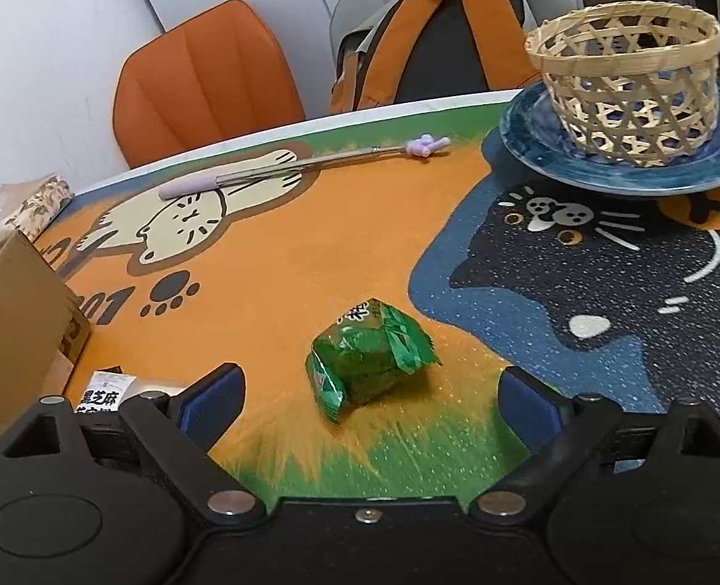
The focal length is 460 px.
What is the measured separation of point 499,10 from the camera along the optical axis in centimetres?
51.1

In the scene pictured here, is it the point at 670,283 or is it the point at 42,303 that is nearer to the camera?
the point at 670,283

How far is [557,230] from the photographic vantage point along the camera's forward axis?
22.1cm

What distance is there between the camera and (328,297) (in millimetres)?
250

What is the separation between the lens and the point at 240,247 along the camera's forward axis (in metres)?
0.324

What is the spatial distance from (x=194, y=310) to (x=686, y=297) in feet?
0.915

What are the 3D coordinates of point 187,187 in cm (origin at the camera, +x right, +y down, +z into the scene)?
(-17.5, -10.4, 43.3)

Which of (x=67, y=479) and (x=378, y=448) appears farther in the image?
(x=378, y=448)

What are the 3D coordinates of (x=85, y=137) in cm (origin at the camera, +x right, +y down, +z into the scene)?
(-66.7, -36.2, 92.8)

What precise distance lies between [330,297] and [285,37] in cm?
97.2

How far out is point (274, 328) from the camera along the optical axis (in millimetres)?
249

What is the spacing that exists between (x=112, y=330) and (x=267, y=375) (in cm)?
16.7

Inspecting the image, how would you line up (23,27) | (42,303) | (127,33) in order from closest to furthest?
(42,303) < (23,27) < (127,33)

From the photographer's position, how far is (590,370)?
0.162 m

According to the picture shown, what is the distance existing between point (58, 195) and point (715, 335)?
828 mm

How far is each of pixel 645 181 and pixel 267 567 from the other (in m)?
0.207

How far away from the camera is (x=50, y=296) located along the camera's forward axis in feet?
0.893

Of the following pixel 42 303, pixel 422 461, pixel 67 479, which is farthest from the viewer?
pixel 42 303

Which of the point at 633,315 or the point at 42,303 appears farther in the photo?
the point at 42,303

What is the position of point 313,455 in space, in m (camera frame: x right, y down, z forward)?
(-0.019, 0.068, 0.183)

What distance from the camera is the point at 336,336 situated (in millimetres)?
178

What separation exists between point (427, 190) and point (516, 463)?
188 millimetres

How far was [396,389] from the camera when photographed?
19.3 centimetres
